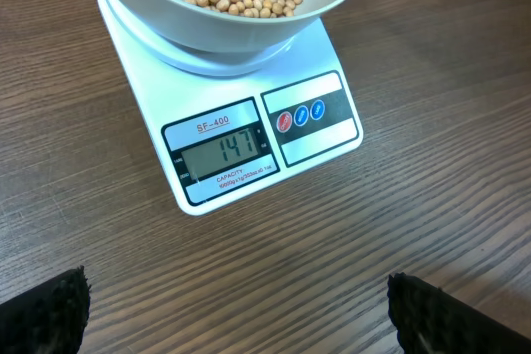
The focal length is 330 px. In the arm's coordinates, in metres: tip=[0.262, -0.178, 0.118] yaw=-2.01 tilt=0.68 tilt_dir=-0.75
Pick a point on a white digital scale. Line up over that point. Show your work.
White digital scale: pixel (151, 98)
Where the gripper would land: (199, 258)
Error right in the picture ≈ -0.037 m
Error up in the picture ≈ 0.100 m
Picture right, in the arm's axes = (cos(yaw), sin(yaw)) = (cos(-2.01), sin(-2.01)) = (-0.425, -0.905)
Picture up, in the arm's axes = (-sin(yaw), cos(yaw)) = (0.905, -0.425)
Move = error right × picture right + error up × picture up = -0.037 × (-0.425, -0.905) + 0.100 × (0.905, -0.425) = (0.106, -0.009) m
Goal = tip + move = (0.262, -0.178) + (0.106, -0.009) = (0.368, -0.187) m
Distance to move = √(0.106² + (-0.009)²) = 0.106 m
Already lined up (within 0.02 m)? 0.106 ≥ 0.02, so no
